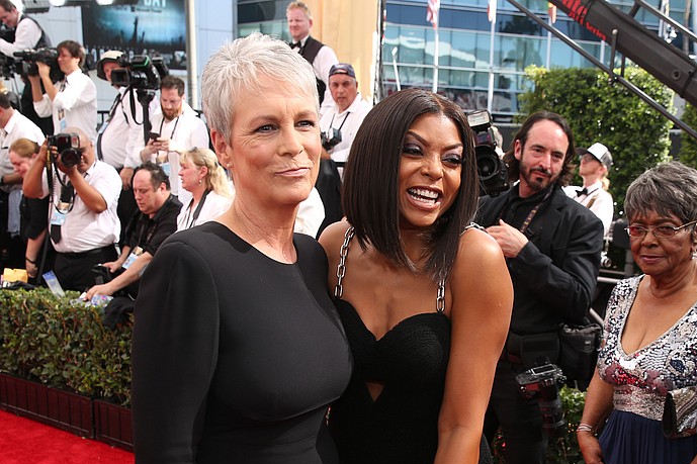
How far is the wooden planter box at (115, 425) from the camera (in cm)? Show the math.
Endpoints: (94, 400), (132, 450)
True size: about 42.7 cm
Size in pixels = sqrt((132 - 94)^2 + (450 - 400)^2) = 63 px
Focal length: about 710 px
Depth = focal length * true size / size in pixels = 710 * 42.7 / 63 = 481.2 cm
